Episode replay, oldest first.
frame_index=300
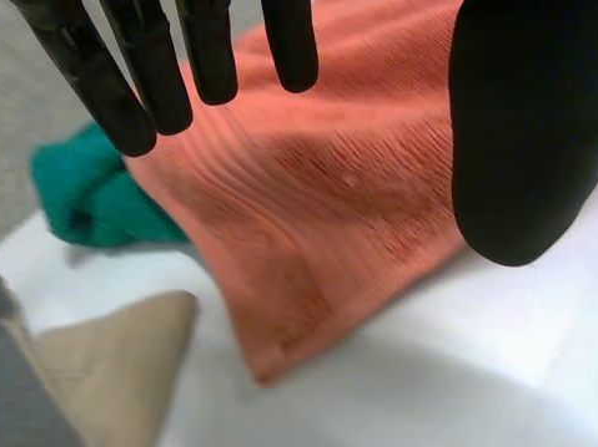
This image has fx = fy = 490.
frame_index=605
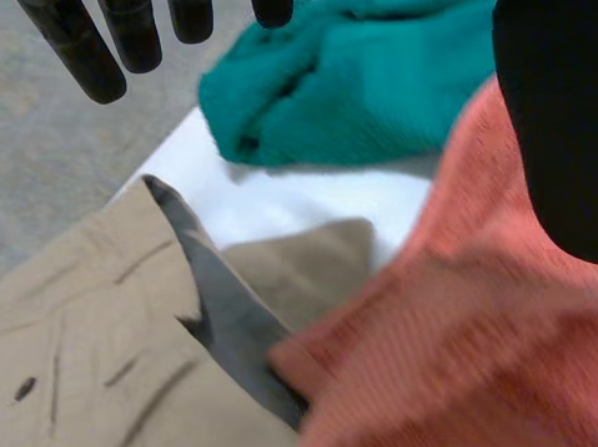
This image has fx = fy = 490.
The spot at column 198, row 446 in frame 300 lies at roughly 17.7 cm from the camera.
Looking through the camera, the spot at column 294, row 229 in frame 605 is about 32.4 cm away.
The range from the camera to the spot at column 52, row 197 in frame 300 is 31.6 cm.
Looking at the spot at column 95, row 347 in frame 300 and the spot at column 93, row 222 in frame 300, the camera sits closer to the spot at column 95, row 347 in frame 300.
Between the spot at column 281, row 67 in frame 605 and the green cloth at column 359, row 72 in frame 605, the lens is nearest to the green cloth at column 359, row 72 in frame 605.
